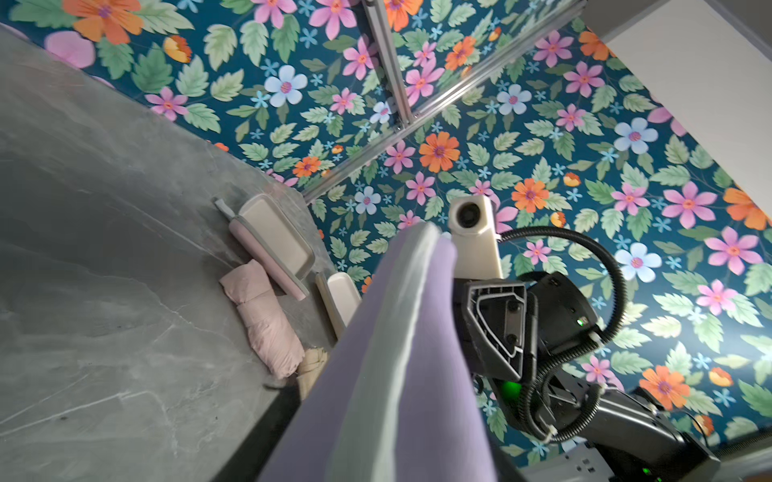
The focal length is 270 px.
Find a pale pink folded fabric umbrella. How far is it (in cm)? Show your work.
Pixel: (267, 317)
Edge pixels: (237, 267), (291, 375)
Size in pixels = sqrt((291 - 237)**2 + (375 - 267)**2) = 121 px
Real size ~ 16.0 cm
Distance = focal length * real size / size in pixels = 270 * 16.0 / 121 = 35.7 cm
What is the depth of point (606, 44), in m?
0.764
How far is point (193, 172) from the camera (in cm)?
45.4
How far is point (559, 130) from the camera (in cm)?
73.1
